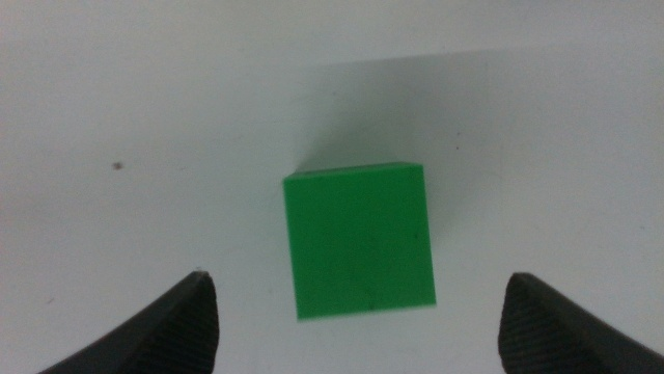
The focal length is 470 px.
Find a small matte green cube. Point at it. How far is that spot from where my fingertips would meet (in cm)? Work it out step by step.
Where the fingertips would meet: pixel (358, 311), depth ≈ 11.9 cm
Small matte green cube: pixel (356, 207), depth ≈ 16.3 cm
Forward = object depth - fingertip depth = 16.3 - 11.9 = 4.4 cm
Right of the fingertips ≈ 0.2 cm
Down from the fingertips ≈ -2.4 cm
Distance = √(forward² + right² + down²) = √(4.4² + 0.2² + (-2.4)²) = 5.0 cm
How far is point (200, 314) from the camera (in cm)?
10.7
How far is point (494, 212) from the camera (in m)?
0.214
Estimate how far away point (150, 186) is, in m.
0.209
